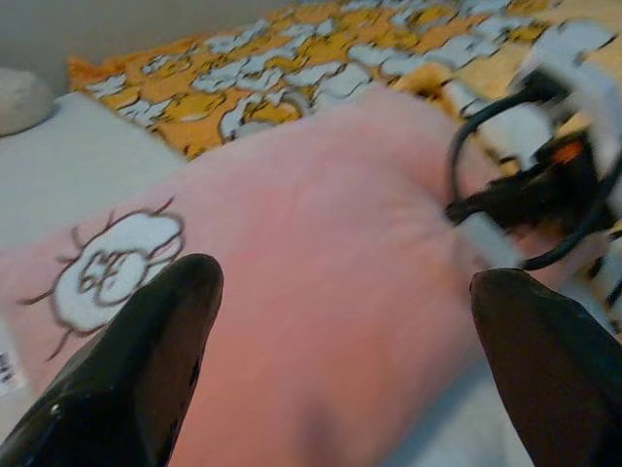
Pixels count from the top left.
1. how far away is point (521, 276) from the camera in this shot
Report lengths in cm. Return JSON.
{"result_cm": 9}
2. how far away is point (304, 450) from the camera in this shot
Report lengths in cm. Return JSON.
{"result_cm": 18}
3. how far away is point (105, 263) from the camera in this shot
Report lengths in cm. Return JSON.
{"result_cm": 24}
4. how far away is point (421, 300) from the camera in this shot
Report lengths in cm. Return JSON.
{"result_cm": 20}
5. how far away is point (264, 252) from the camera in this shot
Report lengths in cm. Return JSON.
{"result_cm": 22}
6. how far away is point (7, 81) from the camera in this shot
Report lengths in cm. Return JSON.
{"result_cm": 84}
